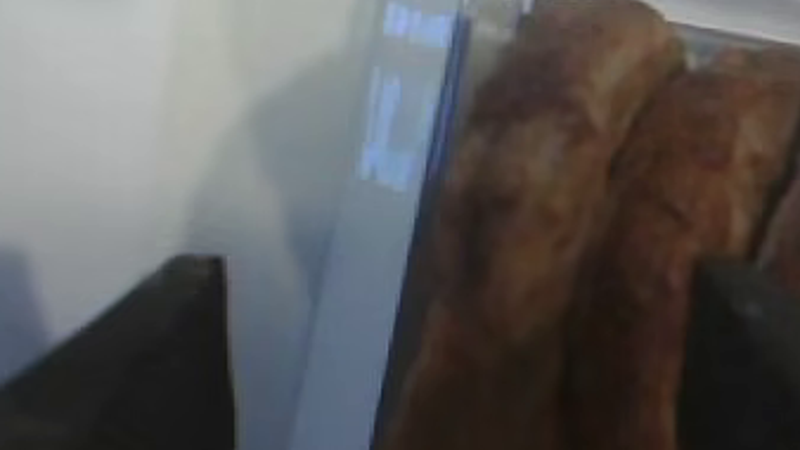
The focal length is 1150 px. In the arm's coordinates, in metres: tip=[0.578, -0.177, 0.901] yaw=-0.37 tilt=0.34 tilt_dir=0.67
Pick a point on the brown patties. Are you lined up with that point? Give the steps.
Brown patties: at (649, 287)
Where the gripper would land: (461, 343)
Gap right in the image ≈ 0.024 m
Gap up in the image ≈ 0.003 m
Image right, in the arm's axes = (cos(yaw), sin(yaw)) = (cos(-0.37), sin(-0.37)) = (0.932, -0.362)
Image up, in the arm's axes = (-sin(yaw), cos(yaw)) = (0.362, 0.932)
Move = gap right * image right + gap up * image up = 0.024 * (0.932, -0.362) + 0.003 * (0.362, 0.932) = (0.023, -0.006) m
Target = tip + move = (0.578, -0.177) + (0.023, -0.006) = (0.601, -0.183) m
Length of the move = sqrt(0.023^2 + (-0.006)^2) = 0.024 m
Lined up (within 0.02 m)? 0.024 >= 0.02, so no
